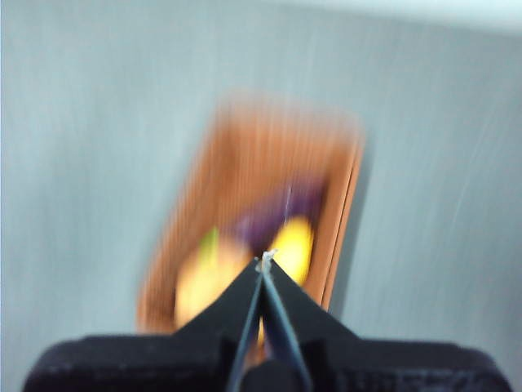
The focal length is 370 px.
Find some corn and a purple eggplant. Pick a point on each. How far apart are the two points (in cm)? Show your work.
Corn: pixel (294, 246), depth ≈ 41.0 cm
Purple eggplant: pixel (277, 214), depth ≈ 43.8 cm
Difference across the image ≈ 3.8 cm
Depth difference = 43.8 - 41.0 = 2.8 cm
Distance = sqrt(difference across the image^2 + depth difference^2) = sqrt(3.8^2 + 2.8^2) = 4.7 cm
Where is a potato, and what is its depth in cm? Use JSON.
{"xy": [202, 282], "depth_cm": 38.5}
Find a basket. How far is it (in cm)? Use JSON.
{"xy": [237, 156], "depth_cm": 52.1}
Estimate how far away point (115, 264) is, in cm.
46.4
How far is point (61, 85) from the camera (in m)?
0.594
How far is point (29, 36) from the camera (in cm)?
64.1
